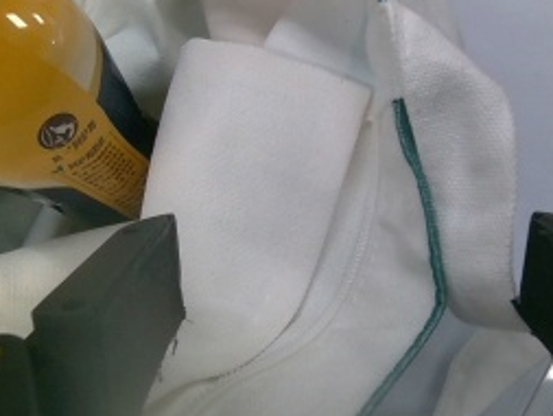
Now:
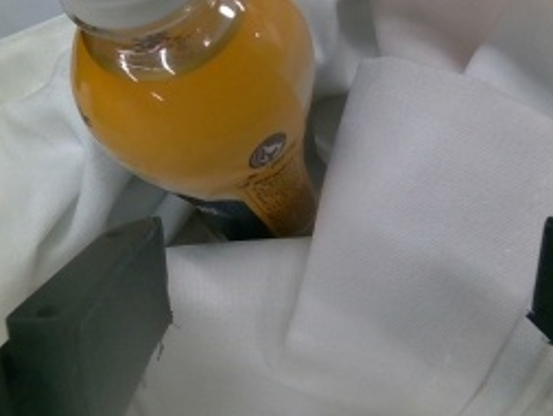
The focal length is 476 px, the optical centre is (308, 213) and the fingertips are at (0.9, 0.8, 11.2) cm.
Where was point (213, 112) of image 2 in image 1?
out of view
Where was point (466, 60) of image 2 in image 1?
[267, 34]
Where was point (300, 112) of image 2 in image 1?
[85, 93]
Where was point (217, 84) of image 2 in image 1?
out of view
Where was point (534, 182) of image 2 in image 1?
[318, 130]
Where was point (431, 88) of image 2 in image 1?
[225, 61]
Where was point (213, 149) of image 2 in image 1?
out of view
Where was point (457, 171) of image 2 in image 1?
[254, 130]
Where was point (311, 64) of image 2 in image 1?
[92, 49]
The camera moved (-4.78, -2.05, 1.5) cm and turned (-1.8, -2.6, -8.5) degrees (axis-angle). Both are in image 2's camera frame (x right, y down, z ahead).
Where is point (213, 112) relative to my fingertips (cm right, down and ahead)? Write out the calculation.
In image 1: out of view, so can't triangulate
Depth by eye ≈ 10.2 cm
Right of the camera = (x − centre x) × depth ÷ focal length = (213 − 308) × 10.2 ÷ 476 = -2.0 cm
Down from the camera = (y − centre y) × depth ÷ focal length = (112 − 213) × 10.2 ÷ 476 = -2.2 cm
Offset = (right, down, depth) − fingertips = (-2.0, -2.2, 10.2) − (0.9, 0.8, 11.2) = (-2.9, -3.0, -1.0) cm
Between the fingers? no
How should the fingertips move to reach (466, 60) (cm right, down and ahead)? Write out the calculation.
In image 1: (267, 34)
Lens distortion: small
Corrected for the turn = (267, 34) rotated by (1.8, 2.6, 8.5) degrees = (317, 15)
Disparity in x = 317 − 466 = -149 px
Pixels from centre = 317 − 308 = 9 px
Depth = (focal length × move right − pixels from centre × move ahead) ÷ disparity = (476 × (-4.78) − 9 × 1.5) ÷ (-149) = (-2275.28 − 13.5) ÷ (-149) = -2288.78 ÷ (-149) = 15.4 cm
Right of the camera = (x − centre x) × depth ÷ focal length = (466 − 308) × 15.4 ÷ 476 = 5.1 cm
Down from the camera = (y − centre y) × depth ÷ focal length = (60 − 213) × 15.4 ÷ 476 = -5.0 cm
Offset = (right, down, depth) − fingertips = (5.1, -5.0, 15.4) − (0.9, 0.8, 11.2) = (4.2, -5.8, 4.2) cm
Between the fingers? no
